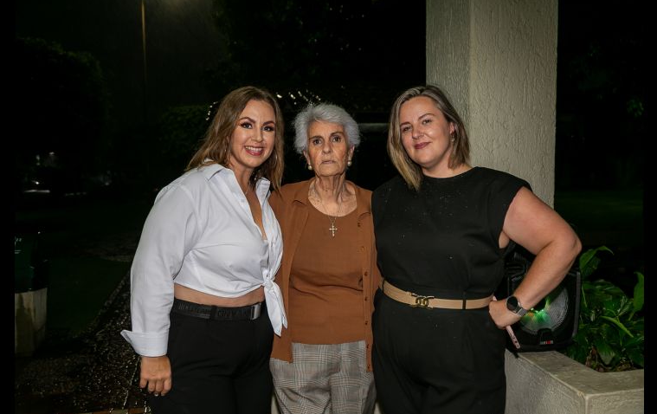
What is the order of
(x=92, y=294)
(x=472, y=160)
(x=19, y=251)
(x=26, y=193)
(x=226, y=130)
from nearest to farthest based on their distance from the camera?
(x=226, y=130), (x=472, y=160), (x=19, y=251), (x=92, y=294), (x=26, y=193)

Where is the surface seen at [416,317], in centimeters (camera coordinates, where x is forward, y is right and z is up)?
(228, 40, -50)

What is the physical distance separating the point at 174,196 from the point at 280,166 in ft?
2.74

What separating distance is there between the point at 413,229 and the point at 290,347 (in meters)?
0.97

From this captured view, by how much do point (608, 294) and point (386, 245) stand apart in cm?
200

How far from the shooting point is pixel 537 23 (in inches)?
124

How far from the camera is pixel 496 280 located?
2258 mm

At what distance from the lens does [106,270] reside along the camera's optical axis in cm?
1067

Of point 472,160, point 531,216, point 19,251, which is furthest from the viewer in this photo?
point 19,251

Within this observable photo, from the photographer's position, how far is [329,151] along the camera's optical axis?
287cm

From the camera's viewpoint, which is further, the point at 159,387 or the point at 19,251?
the point at 19,251

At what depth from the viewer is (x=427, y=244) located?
2247 millimetres

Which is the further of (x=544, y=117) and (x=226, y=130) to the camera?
(x=544, y=117)

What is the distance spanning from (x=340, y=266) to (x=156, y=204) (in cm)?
100

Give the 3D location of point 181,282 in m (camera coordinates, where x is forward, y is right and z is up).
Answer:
(2.25, -0.65, -0.34)

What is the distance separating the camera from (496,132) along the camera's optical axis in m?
3.14

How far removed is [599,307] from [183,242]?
2.75m

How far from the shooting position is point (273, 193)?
3.01 meters

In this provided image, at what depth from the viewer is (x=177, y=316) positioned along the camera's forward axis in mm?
2240

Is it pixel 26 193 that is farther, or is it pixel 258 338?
pixel 26 193

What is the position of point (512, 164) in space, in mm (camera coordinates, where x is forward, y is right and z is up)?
(3204, 1165, 271)

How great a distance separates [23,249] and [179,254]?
4.13 m

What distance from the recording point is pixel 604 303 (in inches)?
131
